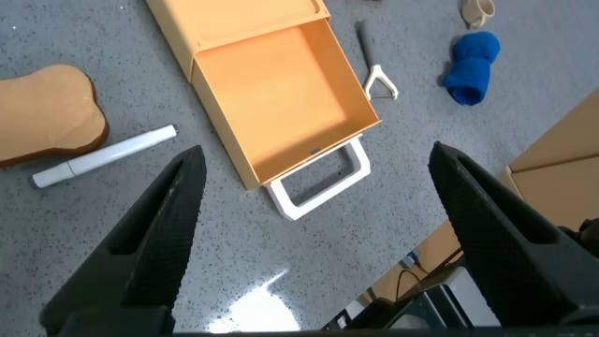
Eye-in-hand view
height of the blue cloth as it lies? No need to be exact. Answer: Roughly 2 inches.
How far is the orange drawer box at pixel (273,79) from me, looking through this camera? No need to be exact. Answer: Roughly 17 inches.
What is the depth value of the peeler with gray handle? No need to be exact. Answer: Roughly 20 inches.
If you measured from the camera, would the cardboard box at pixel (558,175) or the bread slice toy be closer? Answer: The bread slice toy.
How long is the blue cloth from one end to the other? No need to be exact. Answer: Roughly 6 inches.
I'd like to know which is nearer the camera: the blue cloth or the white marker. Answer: The white marker.
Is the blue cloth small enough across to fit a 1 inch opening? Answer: No.
